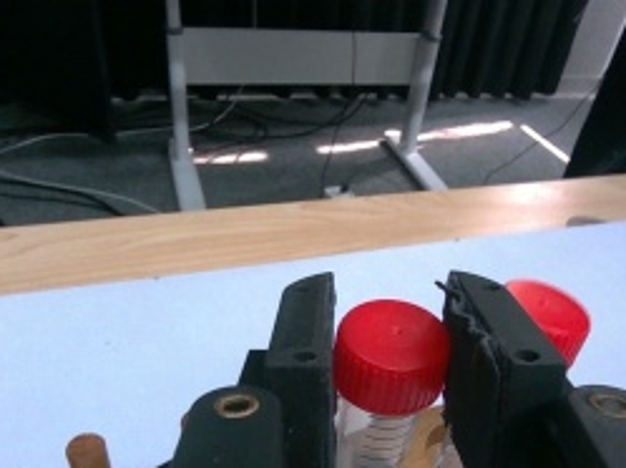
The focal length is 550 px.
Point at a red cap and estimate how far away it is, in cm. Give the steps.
Location: (393, 340)
Edge pixels: (392, 300), (392, 413)
Apparent size = 413 - 300 = 113 px
True size: about 2.0 cm
Depth = focal length * true size / apparent size = 550 * 2.0 / 113 = 9.7 cm
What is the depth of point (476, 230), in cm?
42.8
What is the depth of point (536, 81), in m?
2.386
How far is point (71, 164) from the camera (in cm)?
157.8
